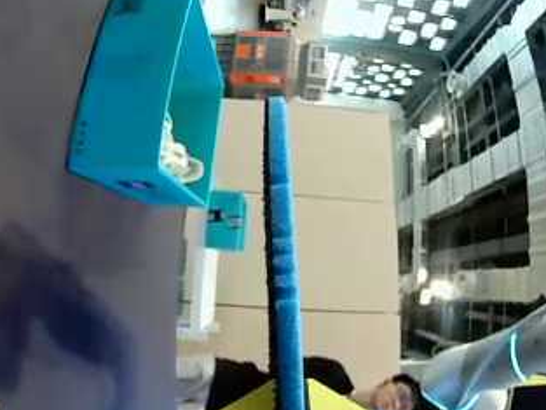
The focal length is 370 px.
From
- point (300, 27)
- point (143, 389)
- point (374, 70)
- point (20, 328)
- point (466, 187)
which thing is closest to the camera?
point (20, 328)

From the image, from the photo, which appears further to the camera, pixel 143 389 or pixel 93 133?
pixel 143 389

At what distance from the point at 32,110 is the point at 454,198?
21.682ft

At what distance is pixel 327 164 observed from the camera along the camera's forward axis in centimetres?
266.4

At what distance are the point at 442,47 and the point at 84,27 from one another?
8.240 metres

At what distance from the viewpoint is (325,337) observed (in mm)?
2225

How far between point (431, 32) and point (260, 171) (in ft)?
20.527

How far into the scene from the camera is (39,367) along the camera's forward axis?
36.5cm

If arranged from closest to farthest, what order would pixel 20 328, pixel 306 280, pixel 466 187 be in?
pixel 20 328 < pixel 306 280 < pixel 466 187

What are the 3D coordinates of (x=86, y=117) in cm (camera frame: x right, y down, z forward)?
(-25.9, -12.5, 45.7)

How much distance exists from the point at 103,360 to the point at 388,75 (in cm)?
794.2

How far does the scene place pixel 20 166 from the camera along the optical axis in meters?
0.345

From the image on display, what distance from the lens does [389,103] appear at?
7.760 metres

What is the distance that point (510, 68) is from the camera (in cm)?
467.6

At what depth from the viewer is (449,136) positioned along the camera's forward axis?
665.5cm

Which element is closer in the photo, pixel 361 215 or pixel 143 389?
pixel 143 389

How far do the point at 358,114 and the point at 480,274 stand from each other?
12.474 feet

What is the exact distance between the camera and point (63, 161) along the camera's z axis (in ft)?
1.441

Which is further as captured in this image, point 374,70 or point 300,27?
point 374,70

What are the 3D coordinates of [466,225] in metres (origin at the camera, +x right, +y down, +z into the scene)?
(3.400, 0.314, 5.864)

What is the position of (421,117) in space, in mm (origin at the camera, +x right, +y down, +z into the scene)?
(3264, -2007, 7623)

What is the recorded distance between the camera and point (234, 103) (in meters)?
2.875

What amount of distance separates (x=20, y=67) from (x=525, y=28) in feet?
20.910
